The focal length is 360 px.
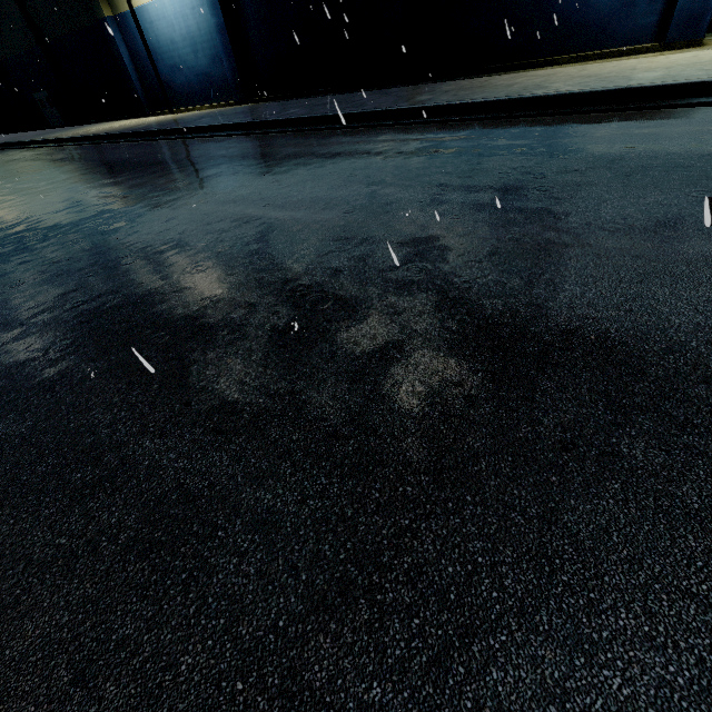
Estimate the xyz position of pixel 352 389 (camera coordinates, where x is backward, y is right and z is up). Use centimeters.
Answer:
(-189, -2, -18)

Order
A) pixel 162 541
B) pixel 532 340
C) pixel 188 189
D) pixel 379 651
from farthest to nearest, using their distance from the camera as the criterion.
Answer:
pixel 188 189 > pixel 532 340 > pixel 162 541 > pixel 379 651

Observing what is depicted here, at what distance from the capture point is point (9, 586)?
135 centimetres

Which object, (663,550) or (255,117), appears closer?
(663,550)

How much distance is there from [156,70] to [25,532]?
26.6 m

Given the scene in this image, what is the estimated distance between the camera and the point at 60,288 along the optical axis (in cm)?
351

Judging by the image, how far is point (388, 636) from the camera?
107 centimetres

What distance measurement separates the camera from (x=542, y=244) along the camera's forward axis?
2.83 meters

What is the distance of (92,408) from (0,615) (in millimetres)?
1038

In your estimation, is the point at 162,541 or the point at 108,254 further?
the point at 108,254

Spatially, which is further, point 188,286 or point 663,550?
point 188,286

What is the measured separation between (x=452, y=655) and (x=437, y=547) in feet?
0.96

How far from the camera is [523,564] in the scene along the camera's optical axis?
1.17 m

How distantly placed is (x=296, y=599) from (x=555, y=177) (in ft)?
15.3

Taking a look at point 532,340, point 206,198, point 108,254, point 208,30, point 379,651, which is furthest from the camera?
point 208,30

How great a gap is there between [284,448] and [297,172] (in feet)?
18.1

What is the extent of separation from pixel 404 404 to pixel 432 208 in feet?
9.07

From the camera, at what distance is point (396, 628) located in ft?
3.57

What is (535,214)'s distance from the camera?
330 centimetres

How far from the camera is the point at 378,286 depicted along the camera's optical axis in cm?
268

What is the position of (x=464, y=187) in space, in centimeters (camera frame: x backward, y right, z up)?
(-416, 127, 197)

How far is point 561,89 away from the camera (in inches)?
280

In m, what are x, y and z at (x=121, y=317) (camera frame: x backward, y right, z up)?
(-2.87, -1.89, 0.31)
